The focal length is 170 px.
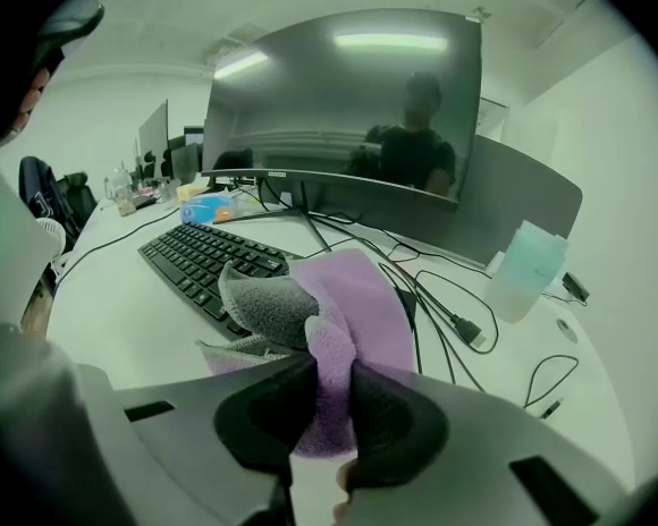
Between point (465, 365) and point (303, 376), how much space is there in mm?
176

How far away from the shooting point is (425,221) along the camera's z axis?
1.096 ft

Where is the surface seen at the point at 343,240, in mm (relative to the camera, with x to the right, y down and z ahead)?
(29, -45, 351)

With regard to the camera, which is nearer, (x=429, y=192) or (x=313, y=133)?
(x=429, y=192)

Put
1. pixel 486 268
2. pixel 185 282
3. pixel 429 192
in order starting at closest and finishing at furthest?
pixel 185 282 → pixel 429 192 → pixel 486 268

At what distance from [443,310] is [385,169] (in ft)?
0.704

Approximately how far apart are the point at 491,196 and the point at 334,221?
13.93 inches

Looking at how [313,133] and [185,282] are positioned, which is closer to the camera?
[185,282]

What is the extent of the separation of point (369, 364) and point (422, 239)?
0.343 meters

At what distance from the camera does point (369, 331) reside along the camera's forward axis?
0.359 feet

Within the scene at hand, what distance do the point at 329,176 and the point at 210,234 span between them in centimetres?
22.6

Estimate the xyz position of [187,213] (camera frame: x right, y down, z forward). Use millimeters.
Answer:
(-360, -130, 369)

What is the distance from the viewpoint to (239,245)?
0.788ft

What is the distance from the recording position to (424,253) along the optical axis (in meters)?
0.340

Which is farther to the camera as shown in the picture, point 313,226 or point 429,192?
point 313,226

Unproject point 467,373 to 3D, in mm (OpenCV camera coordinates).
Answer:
(144, 114, 127)

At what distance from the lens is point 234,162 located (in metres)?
0.351

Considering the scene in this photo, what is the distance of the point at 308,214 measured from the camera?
16.11 inches

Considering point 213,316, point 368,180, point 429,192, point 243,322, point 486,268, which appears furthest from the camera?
point 486,268

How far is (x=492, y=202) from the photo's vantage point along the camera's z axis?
0.243 m

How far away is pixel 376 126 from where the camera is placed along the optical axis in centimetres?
21.9

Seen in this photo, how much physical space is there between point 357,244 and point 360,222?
9.4 cm

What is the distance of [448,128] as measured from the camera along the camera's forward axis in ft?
0.584
